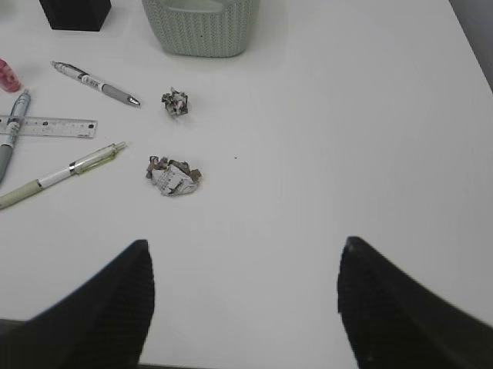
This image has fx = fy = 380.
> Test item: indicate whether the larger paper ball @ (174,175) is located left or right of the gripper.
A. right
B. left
B
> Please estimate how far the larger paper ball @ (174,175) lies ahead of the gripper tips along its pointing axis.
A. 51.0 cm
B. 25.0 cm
B
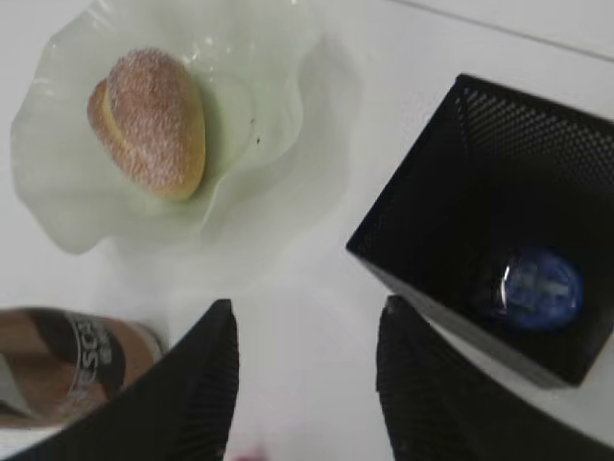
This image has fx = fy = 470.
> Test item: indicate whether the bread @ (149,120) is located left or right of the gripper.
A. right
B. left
B
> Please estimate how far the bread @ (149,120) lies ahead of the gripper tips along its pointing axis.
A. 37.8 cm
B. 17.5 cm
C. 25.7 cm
B
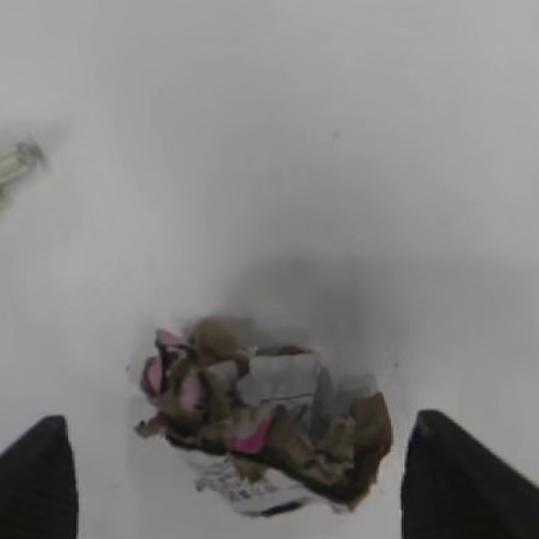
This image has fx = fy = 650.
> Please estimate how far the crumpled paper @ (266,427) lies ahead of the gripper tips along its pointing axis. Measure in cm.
0.6 cm
